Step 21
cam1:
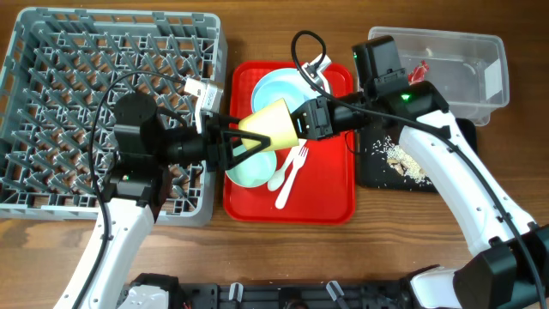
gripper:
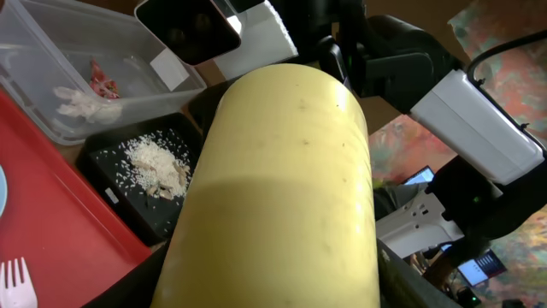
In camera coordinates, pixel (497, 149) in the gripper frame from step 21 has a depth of 10.8 in.
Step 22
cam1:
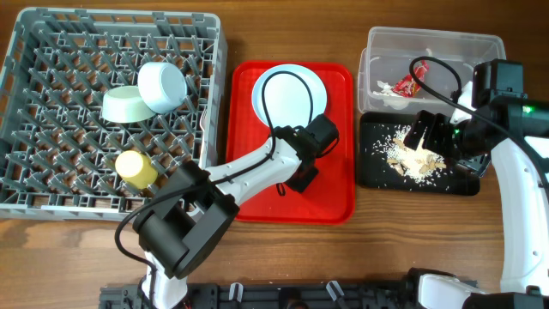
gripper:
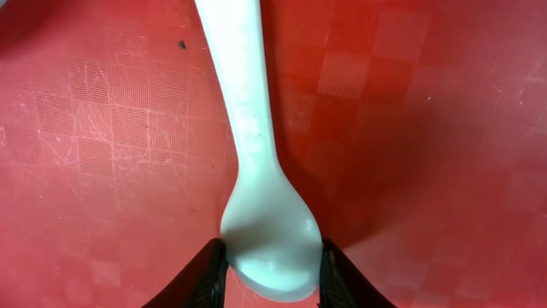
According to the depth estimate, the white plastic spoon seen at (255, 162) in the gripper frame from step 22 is 3.2 in from the camera.
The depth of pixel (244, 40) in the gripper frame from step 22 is 2.8 in.
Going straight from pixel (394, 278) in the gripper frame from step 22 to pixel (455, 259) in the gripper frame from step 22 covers 0.8 in.
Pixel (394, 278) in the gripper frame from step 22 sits 3.9 in from the camera.
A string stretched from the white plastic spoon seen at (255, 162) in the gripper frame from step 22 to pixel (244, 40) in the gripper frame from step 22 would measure 1.3 in.
